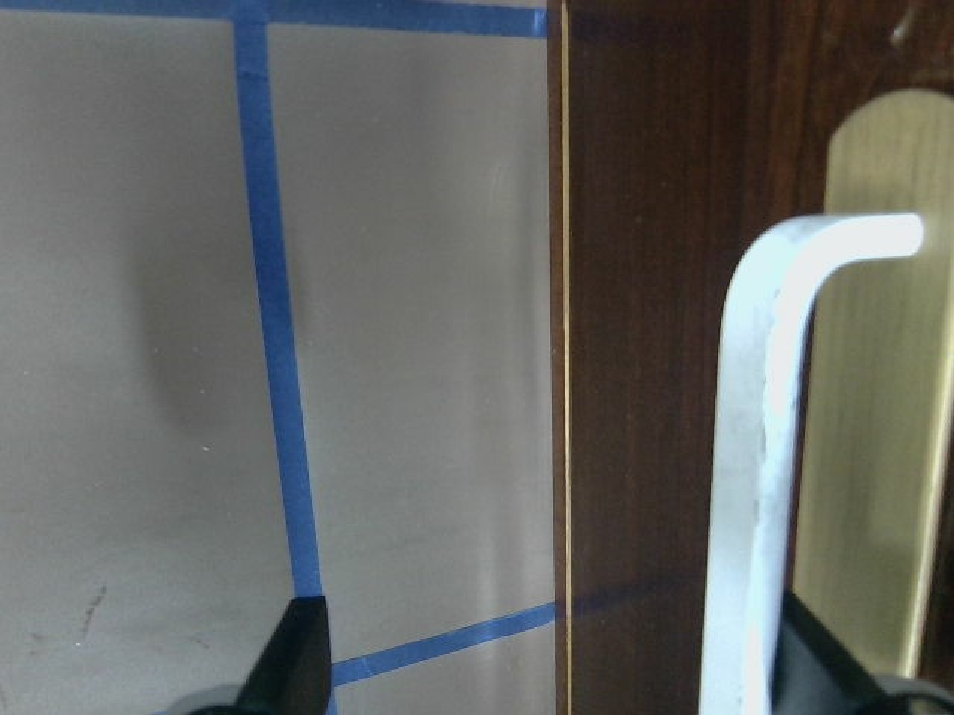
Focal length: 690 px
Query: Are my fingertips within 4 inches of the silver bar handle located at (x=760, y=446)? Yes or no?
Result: Yes.
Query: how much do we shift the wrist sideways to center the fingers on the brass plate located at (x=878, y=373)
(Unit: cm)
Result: 6.1 centimeters to the right.
